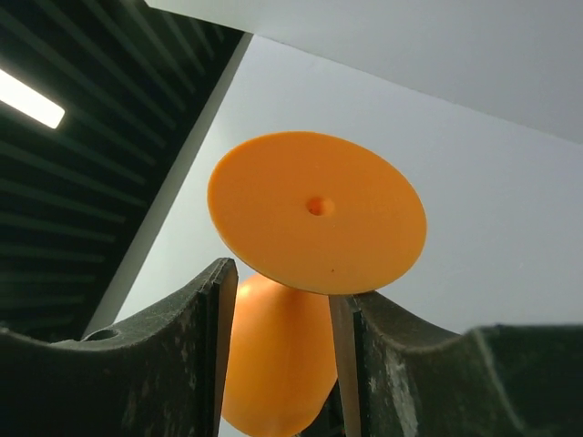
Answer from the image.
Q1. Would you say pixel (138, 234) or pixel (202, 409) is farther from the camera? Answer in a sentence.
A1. Ranking pixel (138, 234) and pixel (202, 409) by depth, the farther comes out as pixel (138, 234).

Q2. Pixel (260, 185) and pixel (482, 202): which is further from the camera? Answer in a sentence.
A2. When pixel (260, 185) and pixel (482, 202) are compared by camera distance, the farther is pixel (482, 202).

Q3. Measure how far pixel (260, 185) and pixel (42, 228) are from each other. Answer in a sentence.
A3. Between pixel (260, 185) and pixel (42, 228), the distance is 230.0cm.

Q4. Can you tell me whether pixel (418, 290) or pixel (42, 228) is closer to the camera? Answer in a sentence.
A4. In this photo, of pixel (418, 290) and pixel (42, 228), the one closer to the camera is pixel (418, 290).

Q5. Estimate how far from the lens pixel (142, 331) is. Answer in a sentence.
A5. The photo places pixel (142, 331) at a depth of 7.4cm.

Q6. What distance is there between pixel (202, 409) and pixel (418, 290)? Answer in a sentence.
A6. Measured point to point, pixel (202, 409) and pixel (418, 290) are 60.8cm apart.

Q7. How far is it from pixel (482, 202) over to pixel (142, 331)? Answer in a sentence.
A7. The direct distance between pixel (482, 202) and pixel (142, 331) works out to 69.1cm.

